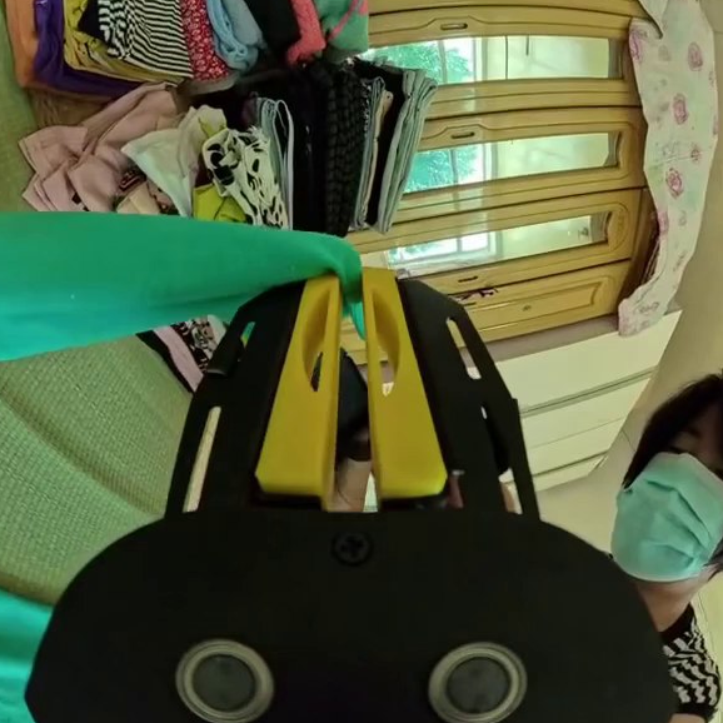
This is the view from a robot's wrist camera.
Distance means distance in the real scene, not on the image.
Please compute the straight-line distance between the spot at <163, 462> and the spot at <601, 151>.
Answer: 191.4 centimeters.
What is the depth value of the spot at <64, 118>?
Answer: 28.0 centimeters.
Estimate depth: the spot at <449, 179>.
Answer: 128.4 centimeters.
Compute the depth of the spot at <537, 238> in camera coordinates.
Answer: 151.8 centimeters.
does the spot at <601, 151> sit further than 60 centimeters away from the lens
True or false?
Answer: True.
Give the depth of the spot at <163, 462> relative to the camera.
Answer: 49.9 centimeters.
